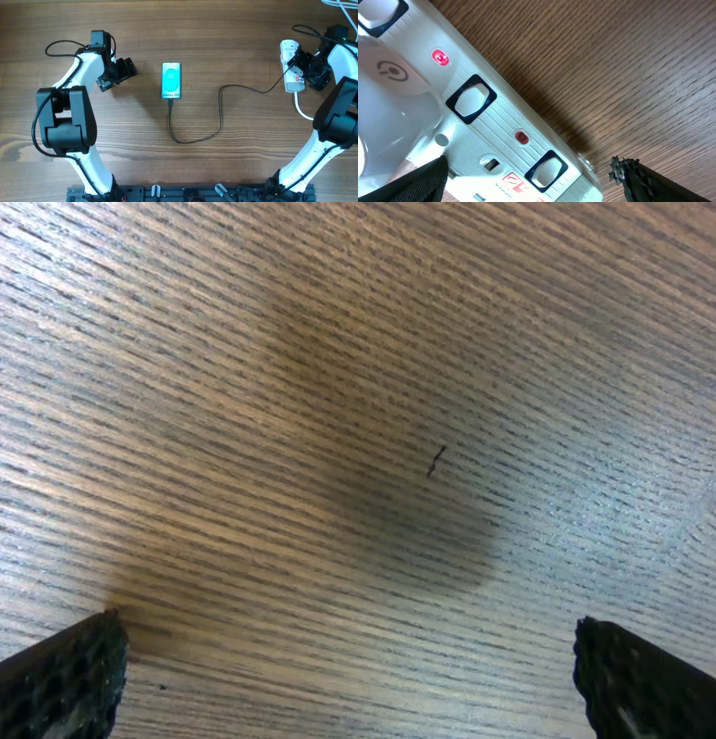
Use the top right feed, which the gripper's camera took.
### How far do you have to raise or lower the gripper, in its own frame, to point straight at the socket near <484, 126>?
0.022 meters up.

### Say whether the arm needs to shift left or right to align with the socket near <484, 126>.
Left.

